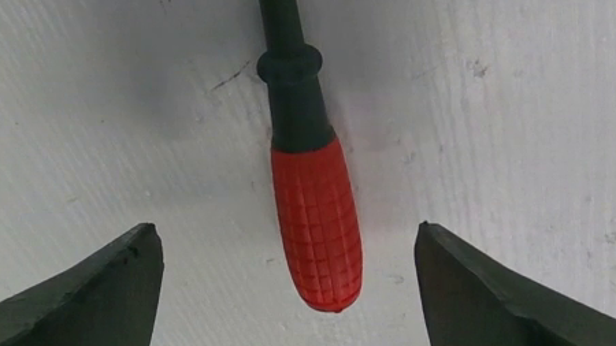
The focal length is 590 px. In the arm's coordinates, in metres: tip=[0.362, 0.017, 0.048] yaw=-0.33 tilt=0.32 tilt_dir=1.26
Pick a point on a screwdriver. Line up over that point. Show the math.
Screwdriver: at (314, 214)
Where the gripper would land: (287, 208)
Gap right in the picture ~ 0.008 m
Gap up in the picture ~ -0.001 m
Picture right, in the arm's axes = (cos(yaw), sin(yaw)) = (cos(-0.33), sin(-0.33)) = (0.946, -0.324)
Picture up, in the arm's axes = (-sin(yaw), cos(yaw)) = (0.324, 0.946)
Move = gap right * picture right + gap up * picture up = 0.008 * (0.946, -0.324) + (-0.001) * (0.324, 0.946) = (0.007, -0.004) m
Target = tip + move = (0.362, 0.017) + (0.007, -0.004) = (0.369, 0.013) m
Distance to move = sqrt(0.007**2 + (-0.004)**2) = 0.008 m
Lined up already (within 0.02 m)? 0.008 < 0.02, so yes
